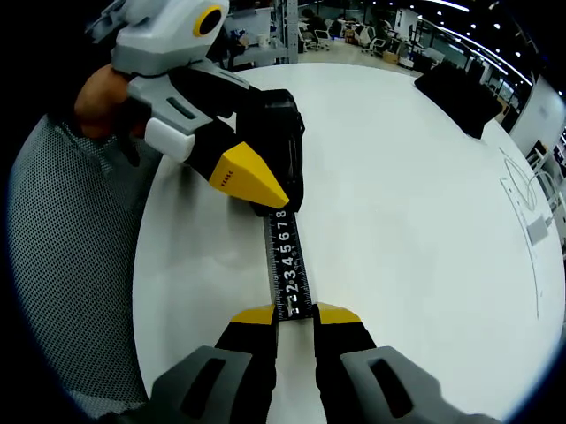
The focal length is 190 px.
Prompt: What is the distance between the camera and the rounded black tape measure at (278, 127)? No need to be exact. Tell me briefly.
Response: Estimated at 4 inches.

Prompt: Please report how much more distance separates the camera from the spot at pixel (261, 59) than from the spot at pixel (294, 71). No need to be exact. Tell me briefly.
Response: 13 inches more distance.

Prompt: What's the camera's distance to the spot at pixel (374, 323)? No need to be exact. Tell me briefly.
Response: 4 inches from the camera.

Prompt: Can you measure the rounded black tape measure at (278, 127) to the spot at pixel (294, 71)? No need to be exact. Tell me briefly.
Response: I get 14 inches.

Prompt: If I'm looking through this camera, how far away is the spot at pixel (428, 286)? No need to be exact. Tell me briefly.
Response: Depth: 5 inches.

